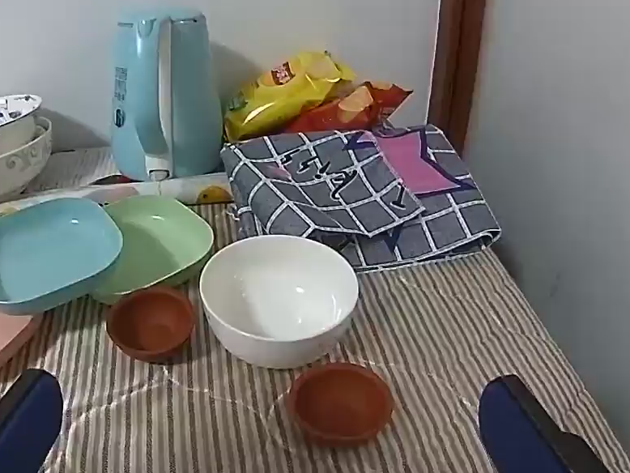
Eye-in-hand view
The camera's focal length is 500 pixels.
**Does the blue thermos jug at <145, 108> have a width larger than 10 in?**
No

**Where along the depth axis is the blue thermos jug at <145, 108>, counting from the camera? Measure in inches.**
19.4 in

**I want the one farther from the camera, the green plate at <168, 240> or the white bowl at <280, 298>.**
The green plate

